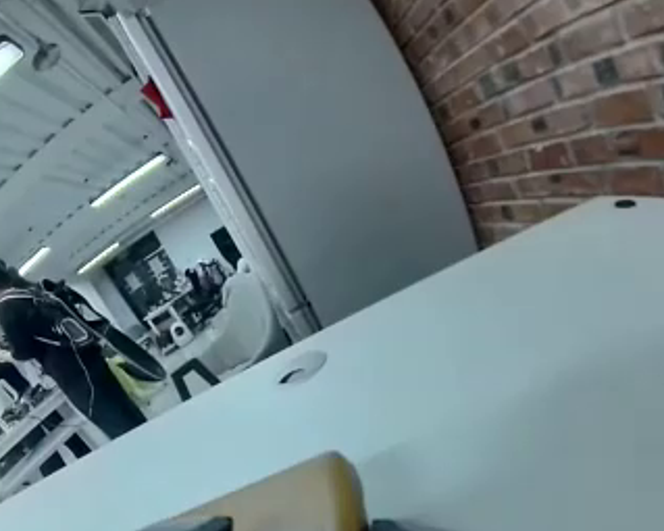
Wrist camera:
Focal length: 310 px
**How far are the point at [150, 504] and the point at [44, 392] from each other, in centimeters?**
199.2 centimeters.

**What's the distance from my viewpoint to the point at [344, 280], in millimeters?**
792 millimeters.

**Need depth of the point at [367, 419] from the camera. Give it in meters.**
0.187 meters.

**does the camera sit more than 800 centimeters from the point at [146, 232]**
No.

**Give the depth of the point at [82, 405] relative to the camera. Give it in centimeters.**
124.5 centimeters.

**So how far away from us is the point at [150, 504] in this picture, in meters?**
0.176 meters.

